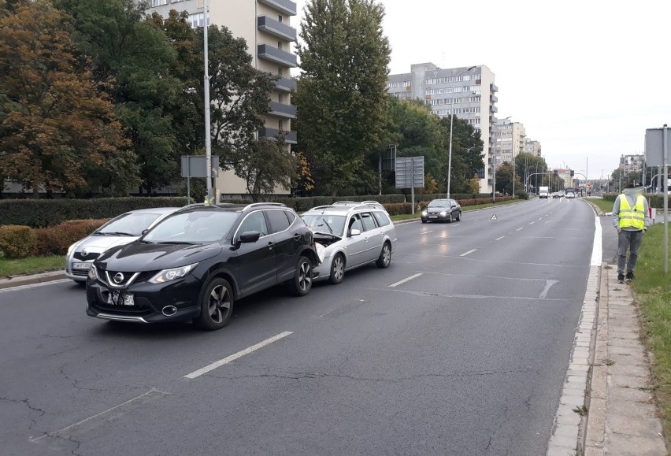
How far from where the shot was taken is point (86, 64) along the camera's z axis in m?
27.5

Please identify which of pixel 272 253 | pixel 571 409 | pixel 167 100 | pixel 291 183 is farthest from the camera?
pixel 291 183

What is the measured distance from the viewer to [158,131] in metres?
29.8

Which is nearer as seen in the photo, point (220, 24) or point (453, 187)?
point (220, 24)

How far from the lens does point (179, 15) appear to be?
38219 millimetres

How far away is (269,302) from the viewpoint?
8.99 m

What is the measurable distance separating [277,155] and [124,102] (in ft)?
30.4

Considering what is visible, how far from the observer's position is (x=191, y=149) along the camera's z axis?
113 feet

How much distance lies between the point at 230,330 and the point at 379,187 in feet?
152

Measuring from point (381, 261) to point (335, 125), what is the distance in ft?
95.6

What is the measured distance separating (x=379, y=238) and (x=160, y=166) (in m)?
21.8

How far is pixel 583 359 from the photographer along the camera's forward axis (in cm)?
588

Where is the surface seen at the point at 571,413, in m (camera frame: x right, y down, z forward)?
(1.95, 1.54, 4.43)

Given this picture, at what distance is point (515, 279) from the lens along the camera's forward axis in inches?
452

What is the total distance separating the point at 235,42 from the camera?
34.3m

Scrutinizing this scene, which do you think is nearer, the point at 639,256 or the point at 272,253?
the point at 272,253

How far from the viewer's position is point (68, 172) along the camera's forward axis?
22.1 m

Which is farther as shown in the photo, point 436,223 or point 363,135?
point 363,135

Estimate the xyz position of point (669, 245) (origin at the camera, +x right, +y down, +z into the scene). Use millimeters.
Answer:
(9817, 509, 15711)

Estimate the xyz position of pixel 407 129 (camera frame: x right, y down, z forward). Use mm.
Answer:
(7664, -10470, 56906)

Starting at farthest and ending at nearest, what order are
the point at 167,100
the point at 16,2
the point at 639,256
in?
the point at 167,100, the point at 16,2, the point at 639,256

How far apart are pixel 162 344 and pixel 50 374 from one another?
1.30 meters

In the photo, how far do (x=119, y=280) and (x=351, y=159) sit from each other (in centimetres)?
3665
